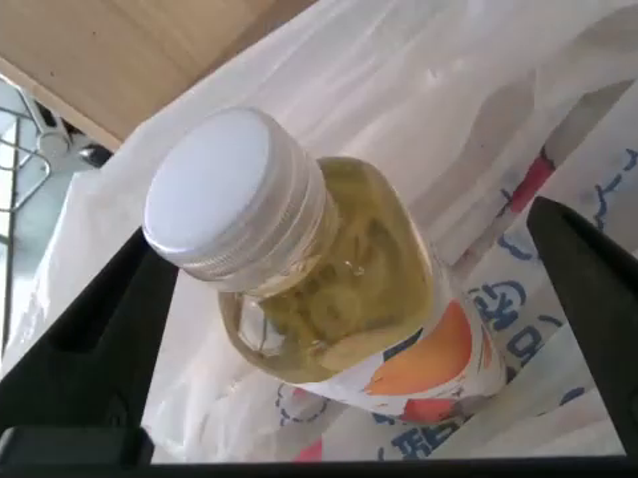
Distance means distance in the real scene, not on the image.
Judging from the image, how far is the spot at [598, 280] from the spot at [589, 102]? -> 21.1 cm
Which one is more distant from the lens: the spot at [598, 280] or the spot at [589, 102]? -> the spot at [589, 102]
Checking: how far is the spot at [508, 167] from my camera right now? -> 25.5 cm
